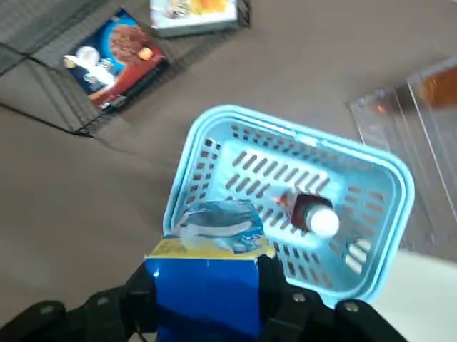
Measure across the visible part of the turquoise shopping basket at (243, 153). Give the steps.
Real size ≈ 32.0 cm
Edge pixels: (178, 168), (398, 242)
Apparent size = √((398 − 178)² + (242 − 168)²) = 232 px
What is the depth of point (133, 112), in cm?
57.1
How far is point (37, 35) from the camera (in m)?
0.576
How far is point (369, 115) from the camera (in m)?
0.542
